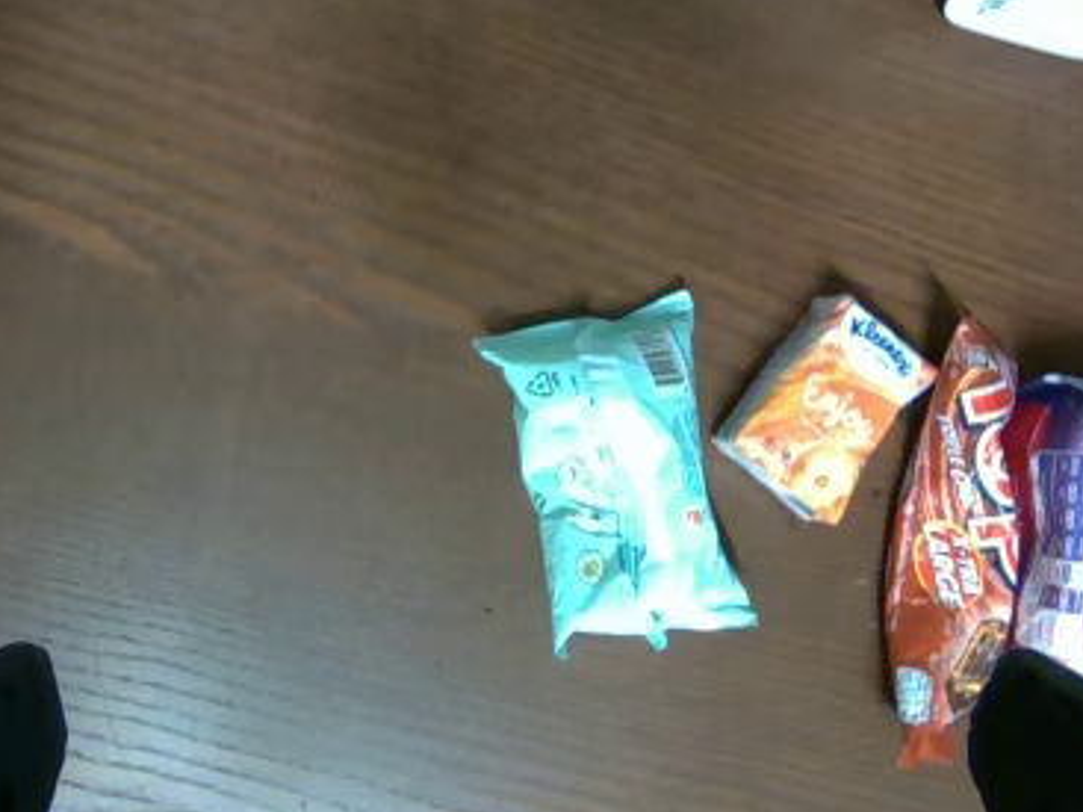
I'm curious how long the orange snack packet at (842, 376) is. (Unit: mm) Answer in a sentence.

My estimate is 72 mm.

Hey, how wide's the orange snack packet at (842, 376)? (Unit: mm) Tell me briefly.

Close to 48 mm.

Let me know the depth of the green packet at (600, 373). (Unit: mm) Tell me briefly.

Somewhere near 340 mm.

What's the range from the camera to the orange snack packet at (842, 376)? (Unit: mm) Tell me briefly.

351 mm.

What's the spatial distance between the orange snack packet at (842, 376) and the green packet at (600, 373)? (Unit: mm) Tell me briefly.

90 mm

